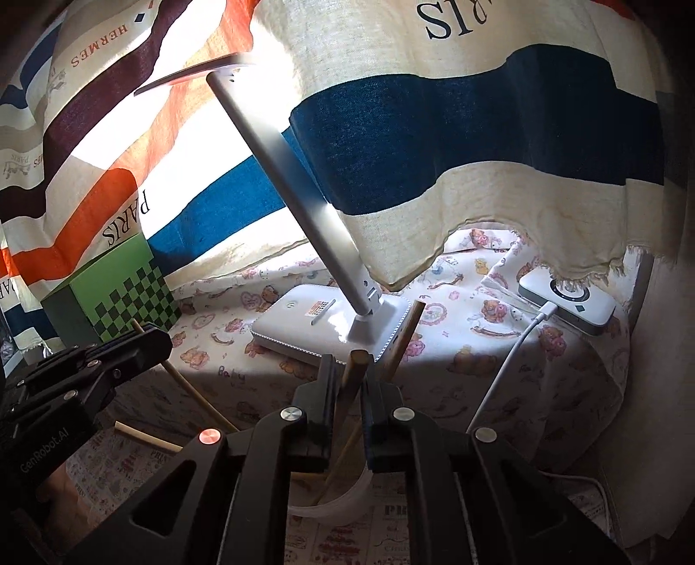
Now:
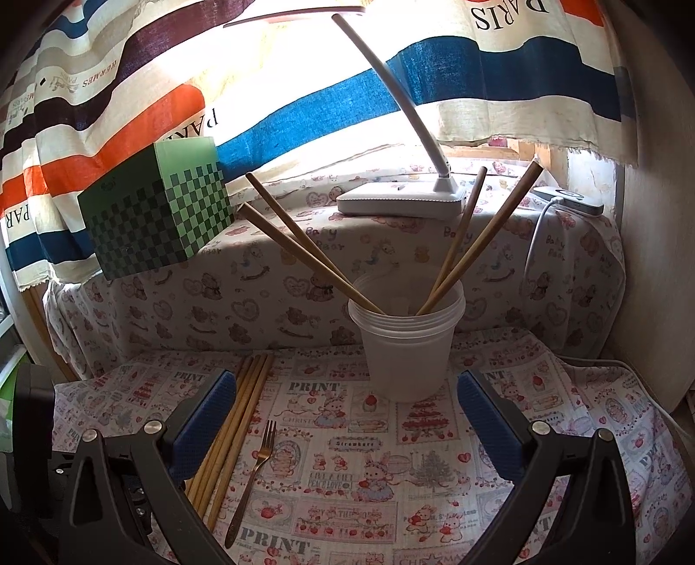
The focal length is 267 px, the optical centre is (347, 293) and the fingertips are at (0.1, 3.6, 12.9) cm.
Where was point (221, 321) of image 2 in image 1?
[178, 418]
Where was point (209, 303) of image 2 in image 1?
[164, 404]
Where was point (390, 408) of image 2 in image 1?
[312, 527]
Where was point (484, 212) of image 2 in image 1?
[424, 354]
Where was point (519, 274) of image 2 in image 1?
[473, 411]
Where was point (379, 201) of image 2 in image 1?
[284, 346]
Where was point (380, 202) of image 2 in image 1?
[285, 347]
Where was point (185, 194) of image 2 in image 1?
[116, 319]
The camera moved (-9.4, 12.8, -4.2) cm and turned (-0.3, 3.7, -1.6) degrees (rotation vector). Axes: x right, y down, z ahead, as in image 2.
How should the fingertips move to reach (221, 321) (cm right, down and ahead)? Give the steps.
In image 1: (178, 418)
Lens distortion: too large to triangulate
Depth by eye ≈ 31.1 cm
Right of the camera ≈ -16.0 cm
Down from the camera ≈ 3.6 cm
From the fingertips = (right, down, depth) − fingertips = (-16.0, 3.6, 31.1) − (0.1, 3.6, 12.9) = (-16.1, 0.0, 18.2) cm
Between the fingers? no
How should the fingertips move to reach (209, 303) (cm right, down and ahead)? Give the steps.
In image 1: (164, 404)
Lens distortion: too large to triangulate
Depth by eye ≈ 29.7 cm
Right of the camera ≈ -16.9 cm
Down from the camera ≈ 1.2 cm
From the fingertips = (right, down, depth) − fingertips = (-16.9, 1.2, 29.7) − (0.1, 3.6, 12.9) = (-17.0, -2.4, 16.8) cm
Between the fingers? no
